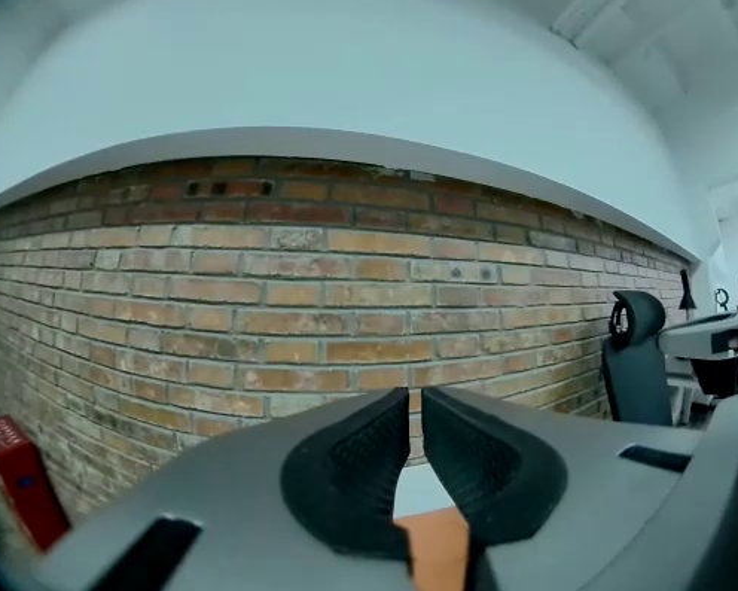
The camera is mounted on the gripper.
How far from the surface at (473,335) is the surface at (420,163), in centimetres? The real-world distance between the surface at (420,163) and the surface at (473,335) is approximately 40.2 centimeters.
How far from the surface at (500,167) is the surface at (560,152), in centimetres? The real-world distance between the surface at (560,152) and the surface at (500,167) is approximately 22.2 centimeters.
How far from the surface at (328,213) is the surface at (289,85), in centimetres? The real-world distance between the surface at (289,85) and the surface at (328,213) is approximately 26.4 centimeters.
